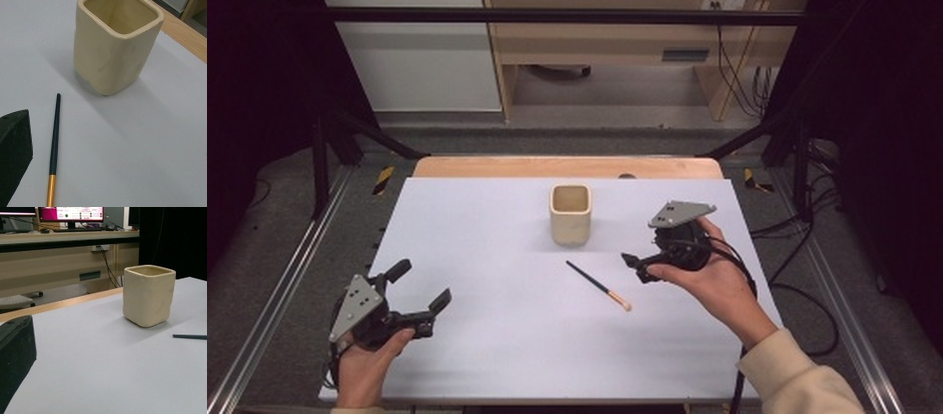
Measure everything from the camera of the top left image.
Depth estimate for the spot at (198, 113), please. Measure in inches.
12.4
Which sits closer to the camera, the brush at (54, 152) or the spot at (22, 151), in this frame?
spot at (22, 151)
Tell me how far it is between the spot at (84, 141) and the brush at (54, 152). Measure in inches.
1.5
